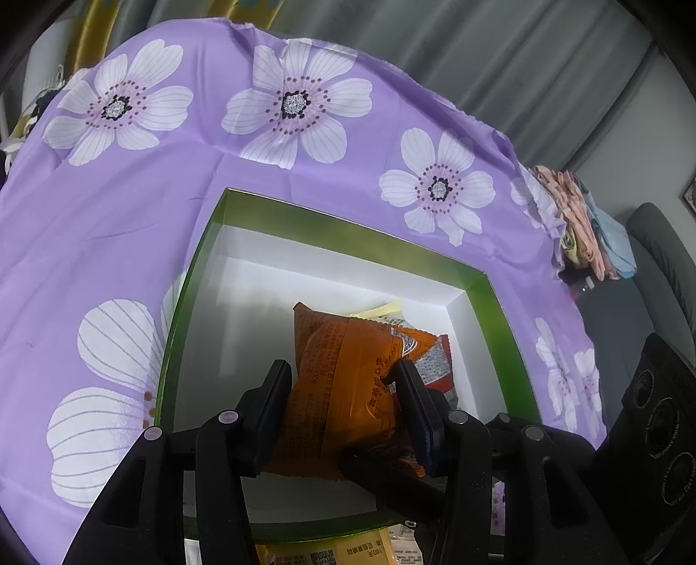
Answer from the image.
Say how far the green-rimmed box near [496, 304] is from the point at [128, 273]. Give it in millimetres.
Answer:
336 mm
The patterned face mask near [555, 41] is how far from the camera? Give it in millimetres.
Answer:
There isn't a patterned face mask in this view.
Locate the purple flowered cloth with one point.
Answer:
[130, 208]
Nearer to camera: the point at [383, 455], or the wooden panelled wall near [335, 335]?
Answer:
This image doesn't seem to have a wooden panelled wall in it.
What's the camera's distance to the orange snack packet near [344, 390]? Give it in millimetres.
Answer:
94 mm
